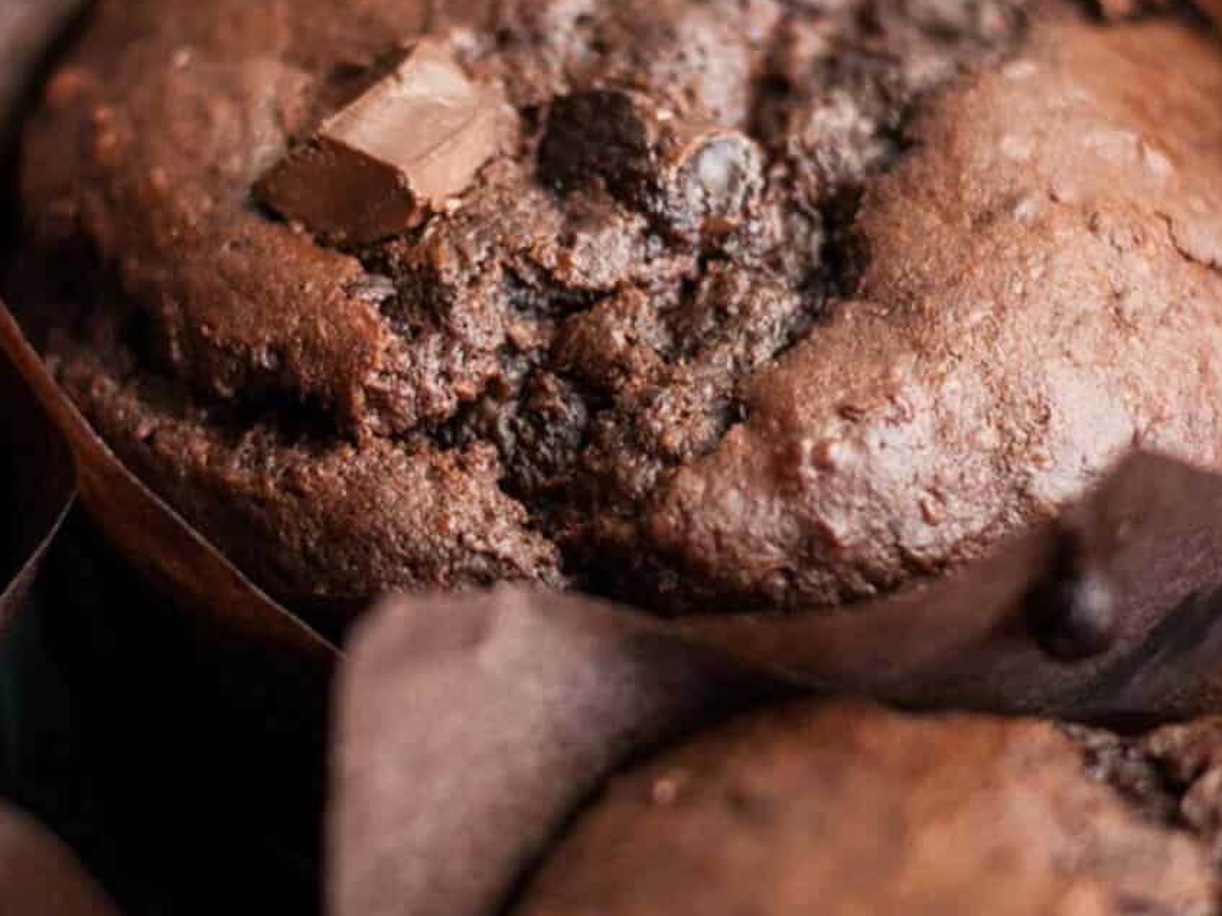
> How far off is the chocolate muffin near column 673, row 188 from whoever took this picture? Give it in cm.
22.2
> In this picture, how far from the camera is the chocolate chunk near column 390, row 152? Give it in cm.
22.1
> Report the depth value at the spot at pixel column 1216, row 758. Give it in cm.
20.5
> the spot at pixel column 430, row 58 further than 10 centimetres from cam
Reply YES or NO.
YES.
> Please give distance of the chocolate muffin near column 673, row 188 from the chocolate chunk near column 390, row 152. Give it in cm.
1.5
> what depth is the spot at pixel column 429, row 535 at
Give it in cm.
21.8
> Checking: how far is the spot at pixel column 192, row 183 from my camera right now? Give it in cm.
22.7
